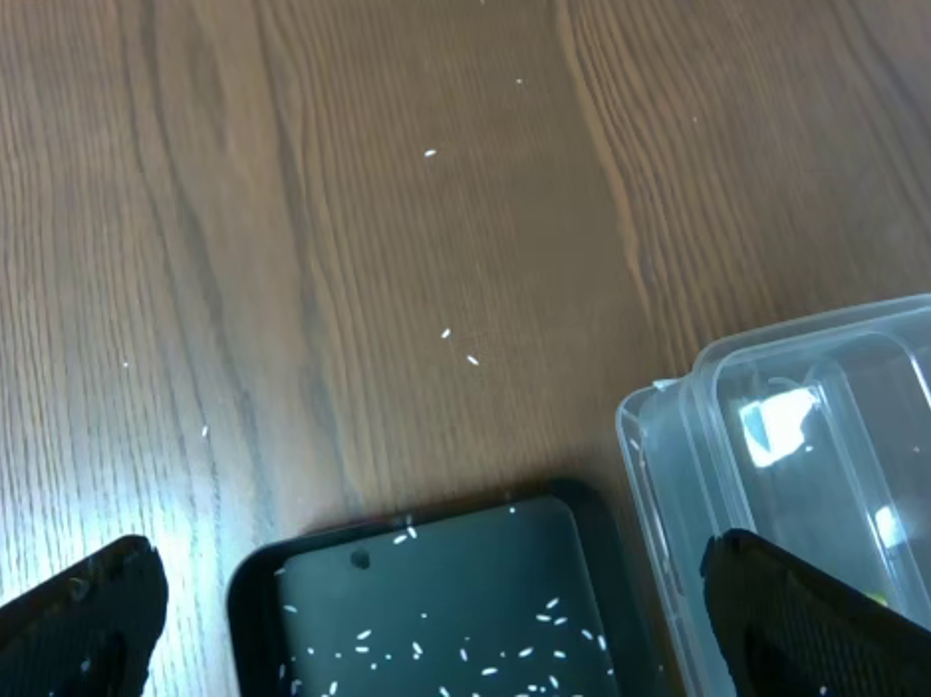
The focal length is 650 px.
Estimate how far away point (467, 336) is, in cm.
36.2
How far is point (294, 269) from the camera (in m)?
0.36
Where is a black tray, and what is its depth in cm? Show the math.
Location: (431, 584)
Opposite edges: (229, 588), (630, 588)
Size in pixels = 630 - 229 = 401 px
Physical size: about 20.5 cm
Depth = focal length * physical size / size in pixels = 650 * 20.5 / 401 = 33.2 cm
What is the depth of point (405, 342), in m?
0.36
